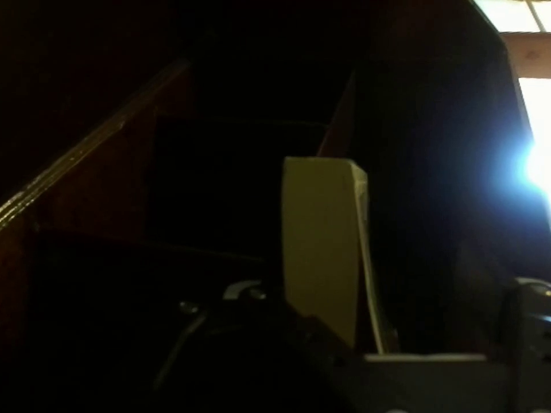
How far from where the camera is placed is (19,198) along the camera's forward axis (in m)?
0.230

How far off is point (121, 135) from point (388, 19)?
0.217 m

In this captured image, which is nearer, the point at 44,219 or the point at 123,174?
the point at 44,219

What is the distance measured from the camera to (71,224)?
26.1 centimetres

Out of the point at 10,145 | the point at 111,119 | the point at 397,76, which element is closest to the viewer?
the point at 10,145

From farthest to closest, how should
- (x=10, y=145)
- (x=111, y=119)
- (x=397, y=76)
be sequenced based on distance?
(x=397, y=76) → (x=111, y=119) → (x=10, y=145)

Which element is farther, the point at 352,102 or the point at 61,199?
the point at 352,102

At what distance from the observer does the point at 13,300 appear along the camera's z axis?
0.755 feet

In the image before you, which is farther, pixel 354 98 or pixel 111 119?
pixel 354 98

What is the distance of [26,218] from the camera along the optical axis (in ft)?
0.761

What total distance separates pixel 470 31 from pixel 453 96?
4.8cm

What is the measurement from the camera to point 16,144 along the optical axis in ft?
0.740

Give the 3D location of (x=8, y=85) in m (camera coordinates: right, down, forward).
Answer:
(-0.131, -0.060, 0.217)

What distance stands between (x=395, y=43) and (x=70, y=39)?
0.760 feet

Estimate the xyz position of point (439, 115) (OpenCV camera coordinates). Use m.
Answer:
(0.135, -0.075, 0.339)

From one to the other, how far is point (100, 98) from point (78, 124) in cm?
2.5

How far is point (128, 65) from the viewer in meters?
0.296

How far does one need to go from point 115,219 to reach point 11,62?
0.379ft

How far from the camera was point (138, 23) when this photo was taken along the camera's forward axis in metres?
0.300

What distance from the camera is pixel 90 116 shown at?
27.1cm

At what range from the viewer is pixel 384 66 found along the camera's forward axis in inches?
13.60

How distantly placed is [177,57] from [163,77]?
29 mm

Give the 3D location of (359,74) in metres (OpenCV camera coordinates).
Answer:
(0.071, -0.112, 0.352)
